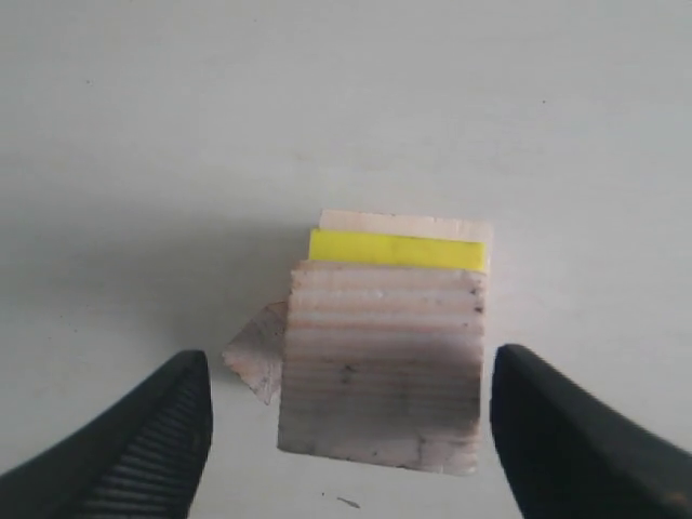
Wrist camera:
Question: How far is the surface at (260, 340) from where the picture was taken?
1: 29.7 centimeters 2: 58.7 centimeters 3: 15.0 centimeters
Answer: 1

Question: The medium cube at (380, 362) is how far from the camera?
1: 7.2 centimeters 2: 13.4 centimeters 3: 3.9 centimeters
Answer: 2

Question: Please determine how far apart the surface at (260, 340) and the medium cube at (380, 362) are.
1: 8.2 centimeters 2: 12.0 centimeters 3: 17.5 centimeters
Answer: 3

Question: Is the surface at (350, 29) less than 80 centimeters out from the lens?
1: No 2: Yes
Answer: 2

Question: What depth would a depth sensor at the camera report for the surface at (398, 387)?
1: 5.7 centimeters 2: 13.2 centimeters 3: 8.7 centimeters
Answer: 2

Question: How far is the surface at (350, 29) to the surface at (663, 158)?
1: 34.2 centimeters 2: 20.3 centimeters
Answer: 2

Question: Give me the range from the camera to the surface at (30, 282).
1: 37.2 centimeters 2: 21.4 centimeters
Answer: 1

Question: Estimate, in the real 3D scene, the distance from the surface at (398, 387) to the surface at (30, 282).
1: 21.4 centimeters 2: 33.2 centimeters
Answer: 2

